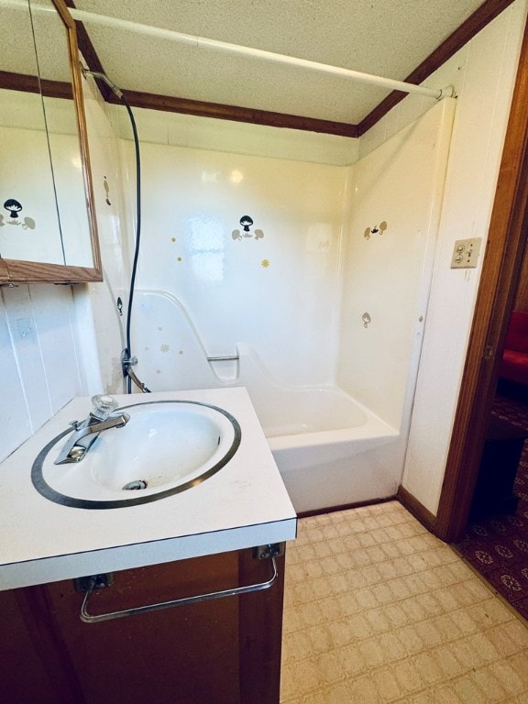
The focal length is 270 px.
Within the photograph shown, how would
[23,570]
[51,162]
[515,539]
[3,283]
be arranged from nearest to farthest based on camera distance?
[23,570]
[3,283]
[51,162]
[515,539]

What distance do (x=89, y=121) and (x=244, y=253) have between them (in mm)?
1059

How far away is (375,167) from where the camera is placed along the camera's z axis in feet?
5.75

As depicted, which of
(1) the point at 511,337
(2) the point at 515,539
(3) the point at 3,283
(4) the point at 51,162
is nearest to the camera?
(3) the point at 3,283

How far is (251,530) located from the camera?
0.49 metres

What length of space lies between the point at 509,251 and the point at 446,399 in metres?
0.68

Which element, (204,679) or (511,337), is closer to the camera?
(204,679)

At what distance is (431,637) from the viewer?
102 centimetres

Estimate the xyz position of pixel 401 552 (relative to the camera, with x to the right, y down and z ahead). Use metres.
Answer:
(0.68, 0.99, 1.35)

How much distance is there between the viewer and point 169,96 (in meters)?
1.64

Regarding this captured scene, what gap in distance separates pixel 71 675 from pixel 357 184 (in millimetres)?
2538

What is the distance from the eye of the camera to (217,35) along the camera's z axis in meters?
1.23

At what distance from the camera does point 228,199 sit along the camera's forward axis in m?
1.89

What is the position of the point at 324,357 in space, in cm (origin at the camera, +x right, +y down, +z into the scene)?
(52, 5, 233)

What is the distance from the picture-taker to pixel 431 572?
49.5 inches

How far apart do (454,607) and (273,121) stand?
2756mm

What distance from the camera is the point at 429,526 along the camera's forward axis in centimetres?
146

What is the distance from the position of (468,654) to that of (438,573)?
11.6 inches

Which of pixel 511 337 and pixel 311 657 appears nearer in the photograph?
pixel 311 657

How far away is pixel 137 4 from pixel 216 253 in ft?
3.63

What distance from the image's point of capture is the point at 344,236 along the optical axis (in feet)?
7.00

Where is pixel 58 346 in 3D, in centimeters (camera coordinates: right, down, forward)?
(-68, -2, 91)

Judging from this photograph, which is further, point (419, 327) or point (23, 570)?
point (419, 327)
